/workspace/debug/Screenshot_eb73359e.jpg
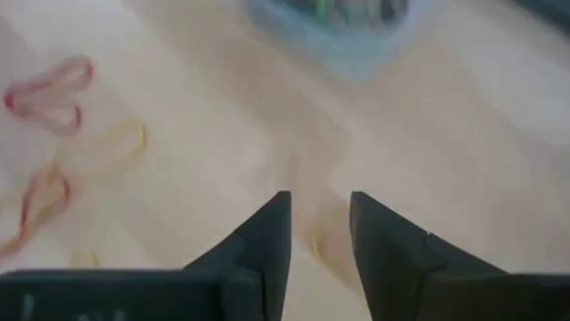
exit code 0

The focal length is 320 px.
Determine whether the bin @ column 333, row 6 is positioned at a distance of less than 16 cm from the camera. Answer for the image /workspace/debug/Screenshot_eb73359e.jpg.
no
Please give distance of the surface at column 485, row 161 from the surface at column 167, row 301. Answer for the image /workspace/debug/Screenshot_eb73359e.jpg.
About 28 cm.
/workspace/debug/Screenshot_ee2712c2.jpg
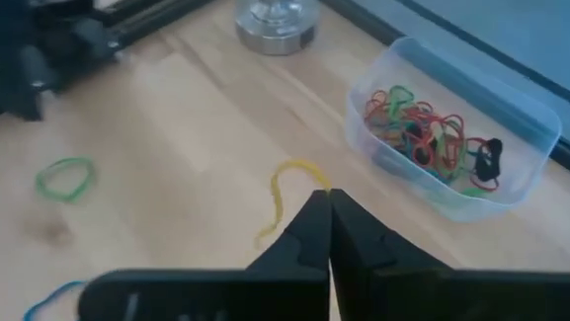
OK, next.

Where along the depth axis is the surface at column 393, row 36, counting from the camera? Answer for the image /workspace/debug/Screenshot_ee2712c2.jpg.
It's roughly 48 cm from the lens.
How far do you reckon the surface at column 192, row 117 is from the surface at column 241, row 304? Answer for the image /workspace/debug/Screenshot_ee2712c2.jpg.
Around 41 cm, point to point.
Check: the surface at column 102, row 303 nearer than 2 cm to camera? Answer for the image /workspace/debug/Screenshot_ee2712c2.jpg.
no
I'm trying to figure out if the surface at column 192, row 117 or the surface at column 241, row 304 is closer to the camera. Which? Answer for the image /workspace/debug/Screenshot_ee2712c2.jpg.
Closer: the surface at column 241, row 304
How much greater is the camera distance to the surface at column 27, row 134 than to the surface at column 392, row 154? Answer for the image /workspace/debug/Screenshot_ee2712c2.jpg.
Around 6 cm deeper.
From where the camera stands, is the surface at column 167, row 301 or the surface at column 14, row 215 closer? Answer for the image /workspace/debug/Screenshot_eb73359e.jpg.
The surface at column 167, row 301, by the look of it.
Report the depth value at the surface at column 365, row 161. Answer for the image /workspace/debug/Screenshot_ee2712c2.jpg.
The surface at column 365, row 161 sits about 39 cm away.
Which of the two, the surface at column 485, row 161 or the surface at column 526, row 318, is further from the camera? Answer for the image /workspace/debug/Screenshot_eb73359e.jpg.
I think the surface at column 485, row 161.
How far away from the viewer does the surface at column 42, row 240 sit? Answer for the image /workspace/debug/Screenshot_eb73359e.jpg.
Depth: 27 cm.
